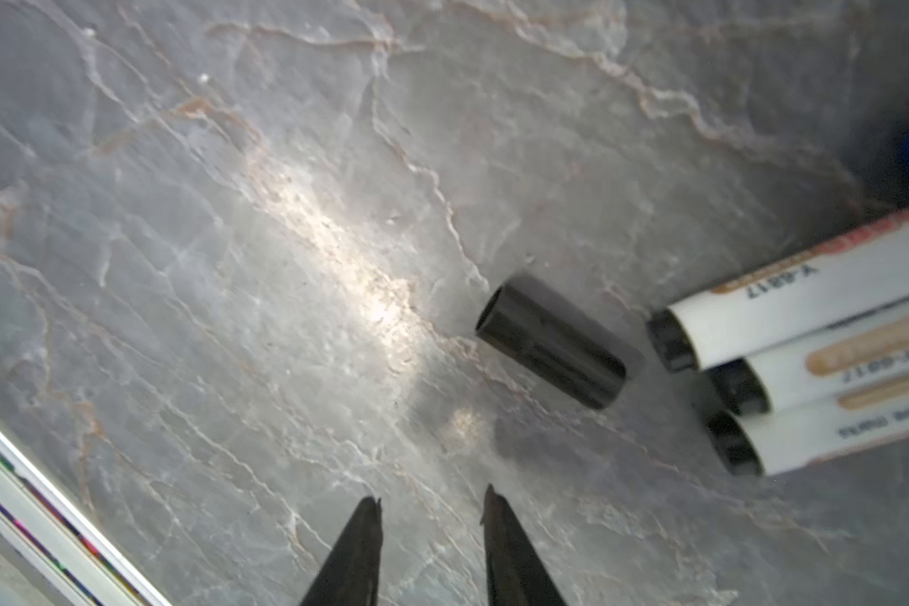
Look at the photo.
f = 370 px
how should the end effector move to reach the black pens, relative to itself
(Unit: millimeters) Right 78 mm / up 47 mm / back 2 mm.
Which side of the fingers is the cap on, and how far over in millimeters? Right 31 mm.
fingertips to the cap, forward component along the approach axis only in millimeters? Roughly 15 mm.
